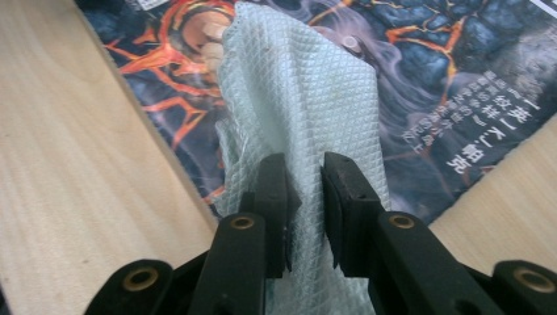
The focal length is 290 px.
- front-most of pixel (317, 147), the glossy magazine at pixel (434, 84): pixel (317, 147)
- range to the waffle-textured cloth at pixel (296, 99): 9 centimeters
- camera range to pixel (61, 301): 11 centimeters
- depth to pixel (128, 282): 5 centimeters
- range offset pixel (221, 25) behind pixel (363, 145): 3 centimeters
